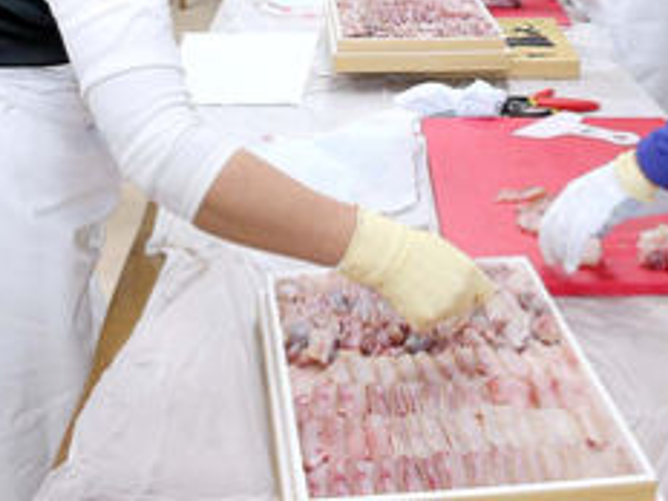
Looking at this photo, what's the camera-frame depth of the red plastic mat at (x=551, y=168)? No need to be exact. ~11ft
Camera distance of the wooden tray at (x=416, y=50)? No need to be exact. ~12ft
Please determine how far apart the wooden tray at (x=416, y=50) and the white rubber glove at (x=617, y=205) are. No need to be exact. ~3ft
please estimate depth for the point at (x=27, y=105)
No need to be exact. ~9ft
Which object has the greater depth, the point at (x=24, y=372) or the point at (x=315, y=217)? the point at (x=24, y=372)
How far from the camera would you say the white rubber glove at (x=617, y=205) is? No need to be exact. ~9ft
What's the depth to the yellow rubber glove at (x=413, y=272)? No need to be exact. ~8ft
